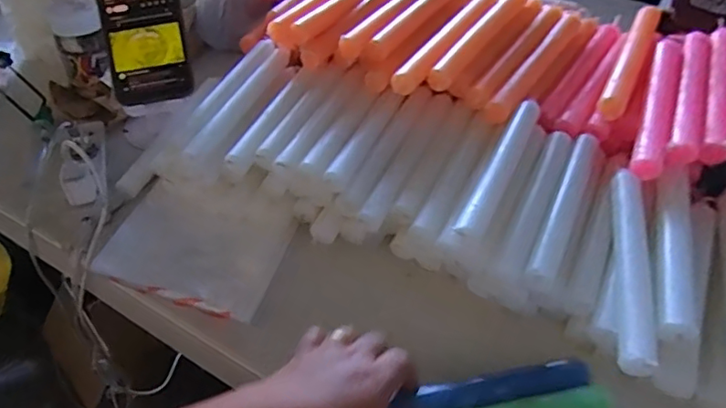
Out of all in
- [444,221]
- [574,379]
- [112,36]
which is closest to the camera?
[574,379]

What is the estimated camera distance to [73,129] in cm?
52.9

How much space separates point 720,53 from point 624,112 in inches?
5.69

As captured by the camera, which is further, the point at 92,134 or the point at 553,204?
the point at 92,134

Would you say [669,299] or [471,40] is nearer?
[669,299]

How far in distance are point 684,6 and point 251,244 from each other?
57.4cm

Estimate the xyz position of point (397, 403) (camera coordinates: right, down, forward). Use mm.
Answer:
(21, 136, 392)

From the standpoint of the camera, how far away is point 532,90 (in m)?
0.62

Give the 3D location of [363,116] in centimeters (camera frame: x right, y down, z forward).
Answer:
(-0.4, -8.6, 57.2)

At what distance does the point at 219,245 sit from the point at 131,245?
0.08 m

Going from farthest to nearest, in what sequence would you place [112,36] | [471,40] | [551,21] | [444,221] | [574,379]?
[551,21] > [471,40] > [112,36] > [444,221] > [574,379]

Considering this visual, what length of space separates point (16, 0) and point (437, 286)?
0.65 metres

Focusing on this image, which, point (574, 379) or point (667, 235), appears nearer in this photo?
point (574, 379)

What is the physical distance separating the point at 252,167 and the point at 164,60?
151 millimetres

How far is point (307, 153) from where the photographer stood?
0.51 meters

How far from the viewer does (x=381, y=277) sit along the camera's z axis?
1.628 ft

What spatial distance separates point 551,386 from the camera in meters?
0.43

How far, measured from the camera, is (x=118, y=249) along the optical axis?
488 millimetres

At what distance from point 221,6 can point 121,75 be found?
8.09 inches

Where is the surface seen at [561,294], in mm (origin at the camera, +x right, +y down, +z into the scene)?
(146, 70, 467)

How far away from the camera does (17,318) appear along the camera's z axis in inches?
47.00

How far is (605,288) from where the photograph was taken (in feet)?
1.57

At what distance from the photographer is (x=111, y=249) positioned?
1.592 feet
